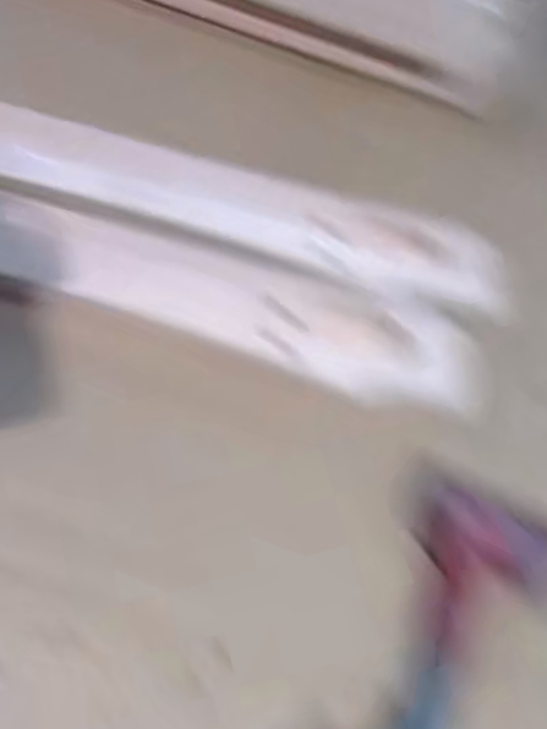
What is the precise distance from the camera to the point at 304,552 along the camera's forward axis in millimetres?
506

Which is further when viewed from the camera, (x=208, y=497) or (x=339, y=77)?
(x=339, y=77)

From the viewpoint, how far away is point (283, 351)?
0.518m

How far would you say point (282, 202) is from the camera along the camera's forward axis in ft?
1.798

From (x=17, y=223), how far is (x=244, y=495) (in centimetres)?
21.1

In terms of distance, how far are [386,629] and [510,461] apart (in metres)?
0.118

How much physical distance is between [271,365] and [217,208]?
0.107m

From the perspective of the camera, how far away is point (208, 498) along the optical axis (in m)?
0.494

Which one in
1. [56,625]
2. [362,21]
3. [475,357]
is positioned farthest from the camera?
[362,21]

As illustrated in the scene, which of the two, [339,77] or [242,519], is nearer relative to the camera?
[242,519]

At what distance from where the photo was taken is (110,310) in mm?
495

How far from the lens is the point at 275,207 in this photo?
54.4cm

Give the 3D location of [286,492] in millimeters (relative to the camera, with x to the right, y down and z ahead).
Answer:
(6, 71, 507)

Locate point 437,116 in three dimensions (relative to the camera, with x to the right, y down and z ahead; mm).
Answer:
(132, -197, 658)

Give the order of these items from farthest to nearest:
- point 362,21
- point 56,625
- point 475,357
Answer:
point 362,21
point 475,357
point 56,625

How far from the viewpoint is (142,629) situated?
462mm

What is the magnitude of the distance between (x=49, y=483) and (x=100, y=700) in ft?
0.350

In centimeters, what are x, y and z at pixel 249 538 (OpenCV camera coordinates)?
(-1.6, 9.5, 49.8)

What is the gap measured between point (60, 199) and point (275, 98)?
237 millimetres

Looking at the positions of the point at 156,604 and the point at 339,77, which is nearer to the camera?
the point at 156,604

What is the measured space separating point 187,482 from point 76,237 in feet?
0.523

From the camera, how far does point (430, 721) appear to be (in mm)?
468

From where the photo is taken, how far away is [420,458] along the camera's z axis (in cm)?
51.7
